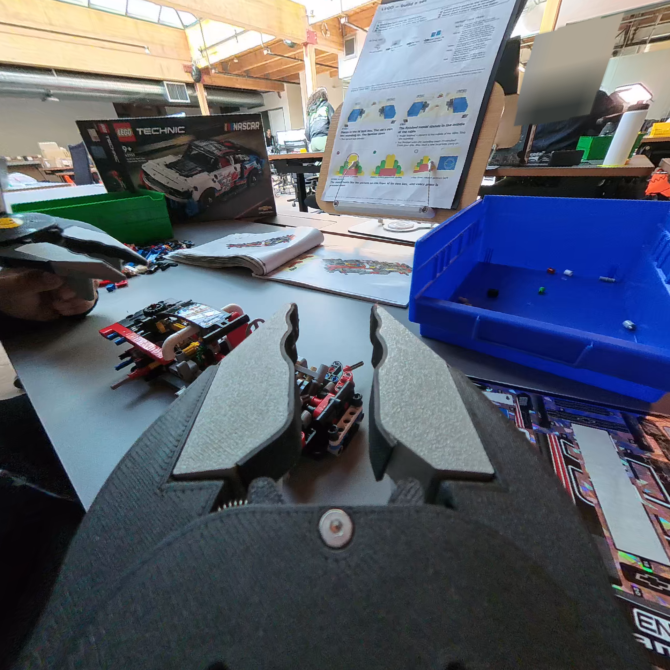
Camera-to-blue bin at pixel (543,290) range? 0.370 meters
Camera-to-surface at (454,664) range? 0.037 meters
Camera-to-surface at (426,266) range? 0.282 meters
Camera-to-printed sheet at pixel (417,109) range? 0.528 meters
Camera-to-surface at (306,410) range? 0.193 meters
